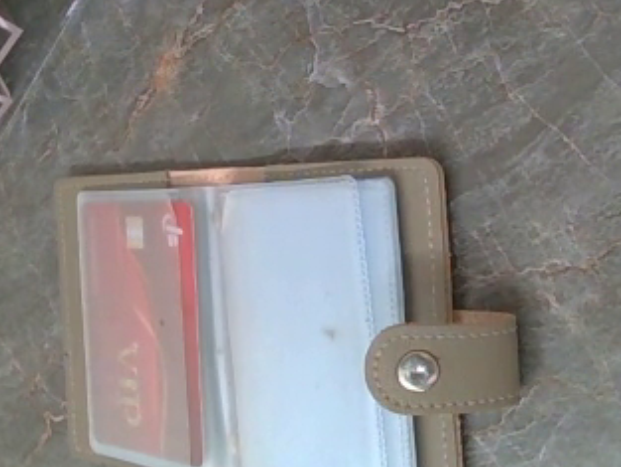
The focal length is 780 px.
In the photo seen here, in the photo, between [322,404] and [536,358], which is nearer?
[536,358]

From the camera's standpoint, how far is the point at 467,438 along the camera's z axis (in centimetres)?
21.0

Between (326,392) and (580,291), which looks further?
(326,392)

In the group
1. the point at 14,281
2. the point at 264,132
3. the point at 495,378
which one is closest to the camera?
the point at 495,378

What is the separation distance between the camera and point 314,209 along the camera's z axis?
0.217 m

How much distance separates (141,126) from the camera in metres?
0.272

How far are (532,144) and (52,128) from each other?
19.1cm

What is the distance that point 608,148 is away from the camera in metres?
0.179

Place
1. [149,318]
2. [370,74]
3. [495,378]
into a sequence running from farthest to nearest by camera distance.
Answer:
[149,318], [370,74], [495,378]

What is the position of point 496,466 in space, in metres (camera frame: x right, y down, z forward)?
(0.049, 0.061, 0.205)

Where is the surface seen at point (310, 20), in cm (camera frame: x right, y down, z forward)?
(0.0, -6.2, 22.4)

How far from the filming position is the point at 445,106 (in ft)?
0.663

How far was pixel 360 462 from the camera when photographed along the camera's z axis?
219 millimetres

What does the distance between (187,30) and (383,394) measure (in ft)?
0.448

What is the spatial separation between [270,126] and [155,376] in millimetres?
94

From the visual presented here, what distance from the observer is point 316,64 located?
0.739 feet

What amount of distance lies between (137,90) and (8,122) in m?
0.078

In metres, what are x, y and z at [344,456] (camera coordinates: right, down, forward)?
(0.010, 0.062, 0.222)

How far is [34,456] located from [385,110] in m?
0.216

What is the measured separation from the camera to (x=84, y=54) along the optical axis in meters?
0.285

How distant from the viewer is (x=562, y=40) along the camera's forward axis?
182mm

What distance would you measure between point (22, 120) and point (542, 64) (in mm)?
213

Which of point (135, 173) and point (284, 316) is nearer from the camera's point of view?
point (284, 316)
